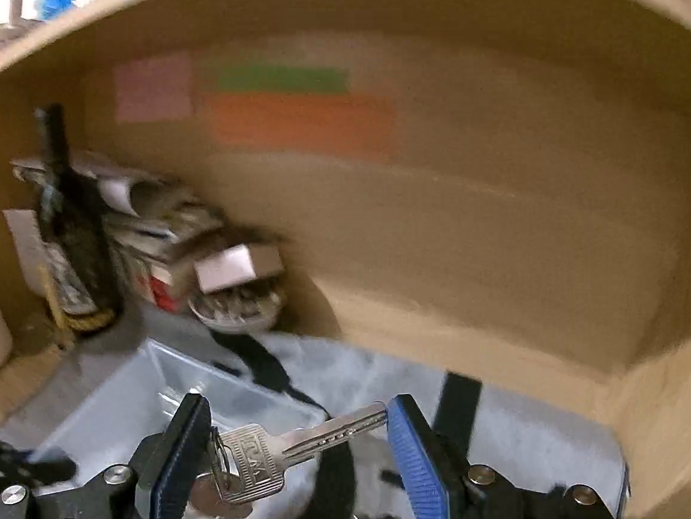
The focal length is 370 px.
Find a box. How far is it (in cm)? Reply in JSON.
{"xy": [240, 265], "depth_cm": 37.5}
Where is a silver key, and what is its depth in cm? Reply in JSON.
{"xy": [261, 455], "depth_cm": 11.2}
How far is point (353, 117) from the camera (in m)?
0.311
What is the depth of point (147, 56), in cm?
35.6
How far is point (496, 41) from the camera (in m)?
0.211
